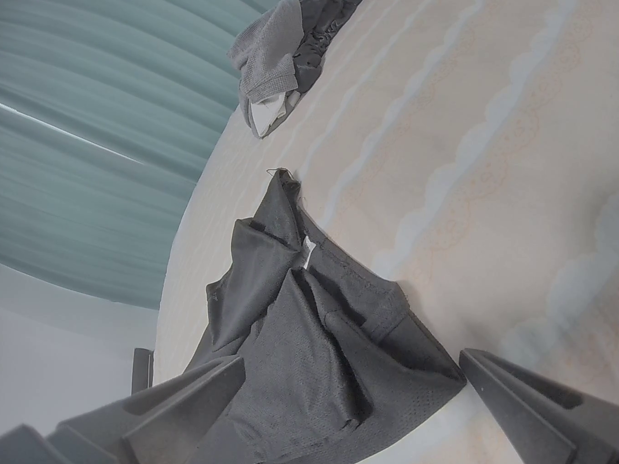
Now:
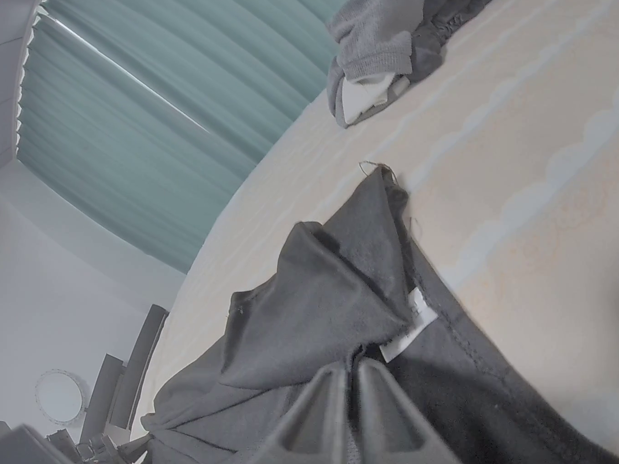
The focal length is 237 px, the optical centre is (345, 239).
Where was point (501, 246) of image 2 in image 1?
[337, 200]
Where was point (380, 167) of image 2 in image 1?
[278, 170]
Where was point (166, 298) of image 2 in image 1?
[146, 339]
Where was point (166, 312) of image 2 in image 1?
[150, 351]
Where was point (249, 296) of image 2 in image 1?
[219, 285]
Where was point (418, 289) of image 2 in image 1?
[304, 236]
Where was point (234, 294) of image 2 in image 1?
[207, 287]
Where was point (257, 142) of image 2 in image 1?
[192, 162]
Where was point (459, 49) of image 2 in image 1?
[332, 59]
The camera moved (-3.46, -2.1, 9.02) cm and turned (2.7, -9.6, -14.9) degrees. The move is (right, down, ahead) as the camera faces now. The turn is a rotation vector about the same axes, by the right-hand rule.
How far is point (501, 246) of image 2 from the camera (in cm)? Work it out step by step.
Same point in image 1: (337, 200)
Lens distortion: too large to triangulate
Depth ≈ 8.8 cm
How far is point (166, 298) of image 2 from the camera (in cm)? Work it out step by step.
Same point in image 1: (146, 339)
Lens distortion: too large to triangulate
Depth ≈ 207.7 cm
